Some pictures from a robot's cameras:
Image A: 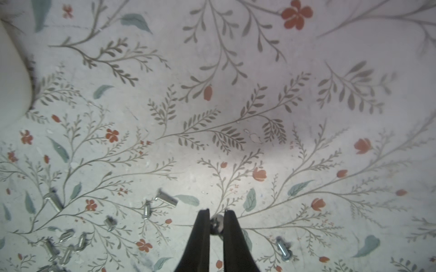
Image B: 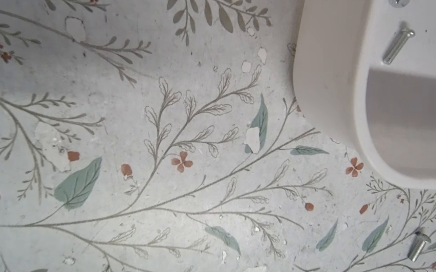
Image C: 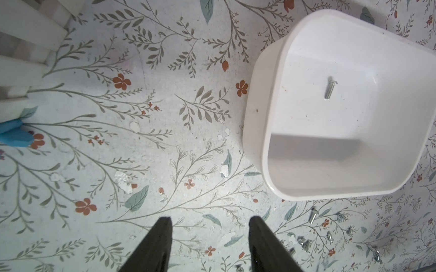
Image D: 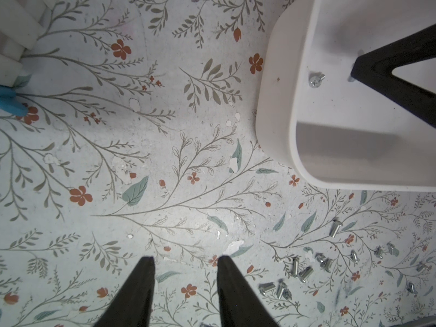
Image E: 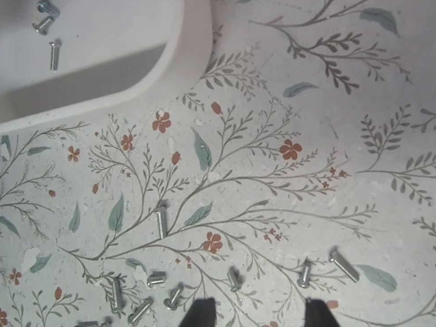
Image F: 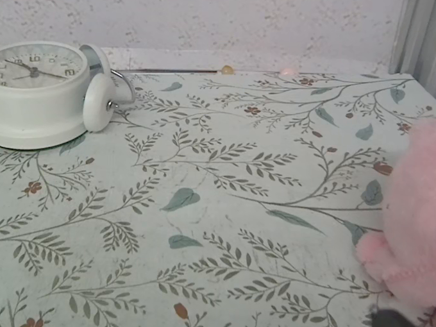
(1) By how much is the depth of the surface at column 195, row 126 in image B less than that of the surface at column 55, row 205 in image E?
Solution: 0.124 m.
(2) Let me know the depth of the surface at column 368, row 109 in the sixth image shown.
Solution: 0.455 m.
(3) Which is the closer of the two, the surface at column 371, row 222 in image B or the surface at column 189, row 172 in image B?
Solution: The surface at column 189, row 172 in image B.
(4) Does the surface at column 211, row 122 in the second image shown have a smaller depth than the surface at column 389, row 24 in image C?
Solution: Yes.
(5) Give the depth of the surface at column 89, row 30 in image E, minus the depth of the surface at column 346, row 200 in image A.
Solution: 0.136 m.
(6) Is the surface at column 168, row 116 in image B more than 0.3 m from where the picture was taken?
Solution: No.
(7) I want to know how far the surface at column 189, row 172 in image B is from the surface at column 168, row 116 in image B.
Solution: 0.035 m.
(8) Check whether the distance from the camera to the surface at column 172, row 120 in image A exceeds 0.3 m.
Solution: No.
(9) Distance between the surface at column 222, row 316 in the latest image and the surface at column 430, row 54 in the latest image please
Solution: 0.401 m.
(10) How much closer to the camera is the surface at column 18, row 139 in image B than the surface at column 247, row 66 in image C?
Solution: 0.048 m.
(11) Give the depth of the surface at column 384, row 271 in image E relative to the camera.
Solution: 0.182 m.
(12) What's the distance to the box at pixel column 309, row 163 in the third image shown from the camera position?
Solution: 0.247 m.
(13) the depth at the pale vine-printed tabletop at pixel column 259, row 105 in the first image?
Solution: 0.123 m.
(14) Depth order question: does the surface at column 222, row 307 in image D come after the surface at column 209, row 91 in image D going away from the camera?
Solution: No.
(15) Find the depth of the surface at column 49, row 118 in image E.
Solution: 0.199 m.
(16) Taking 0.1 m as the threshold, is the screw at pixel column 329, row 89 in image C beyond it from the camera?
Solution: Yes.
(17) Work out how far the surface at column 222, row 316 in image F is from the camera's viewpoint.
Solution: 0.268 m.
